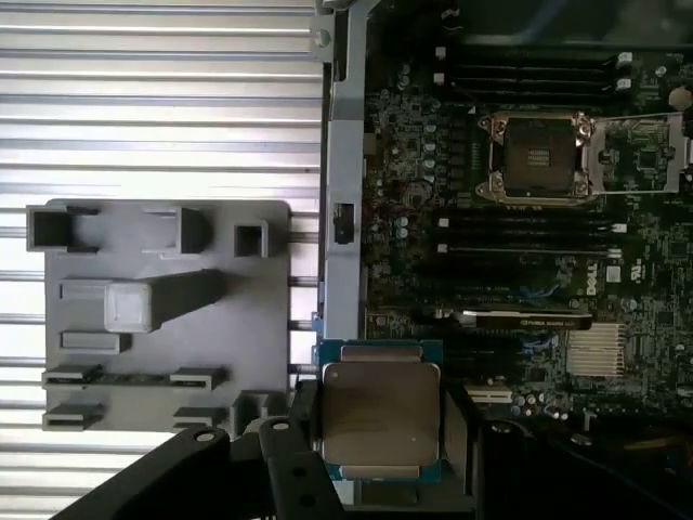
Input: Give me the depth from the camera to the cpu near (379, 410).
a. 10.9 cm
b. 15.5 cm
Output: b. 15.5 cm
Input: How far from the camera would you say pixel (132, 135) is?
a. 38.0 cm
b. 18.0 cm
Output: a. 38.0 cm
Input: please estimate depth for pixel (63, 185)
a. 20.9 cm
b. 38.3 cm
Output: b. 38.3 cm
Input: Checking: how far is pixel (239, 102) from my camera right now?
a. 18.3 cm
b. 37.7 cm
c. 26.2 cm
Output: b. 37.7 cm
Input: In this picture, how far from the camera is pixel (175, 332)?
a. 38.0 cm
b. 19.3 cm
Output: a. 38.0 cm
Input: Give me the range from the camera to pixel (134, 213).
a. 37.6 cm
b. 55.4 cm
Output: a. 37.6 cm
